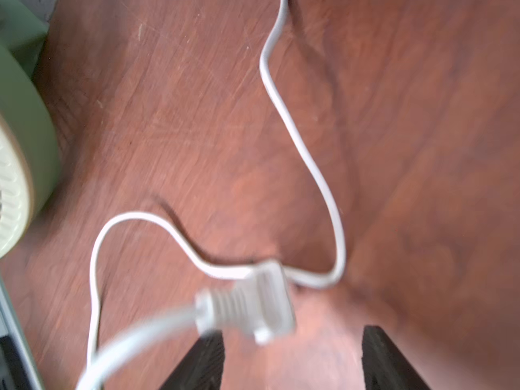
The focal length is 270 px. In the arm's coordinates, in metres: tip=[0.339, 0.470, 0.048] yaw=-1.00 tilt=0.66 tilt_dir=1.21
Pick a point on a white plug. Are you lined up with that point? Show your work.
White plug: pixel (251, 304)
Where the gripper would land if lowered vertically: (330, 314)
Gap right in the image ≈ -0.026 m
Gap up in the image ≈ 0.008 m
Image right, in the arm's axes = (cos(yaw), sin(yaw)) = (cos(-1.00), sin(-1.00)) = (0.540, -0.841)
Image up, in the arm's axes = (-sin(yaw), cos(yaw)) = (0.841, 0.540)
Move = gap right * image right + gap up * image up = -0.026 * (0.540, -0.841) + 0.008 * (0.841, 0.540) = (-0.007, 0.026) m
New position = tip + move = (0.339, 0.470) + (-0.007, 0.026) = (0.332, 0.496) m
Length of the move = sqrt((-0.007)^2 + 0.026^2) = 0.027 m
Lined up (within 0.02 m)? 0.027 >= 0.02, so no
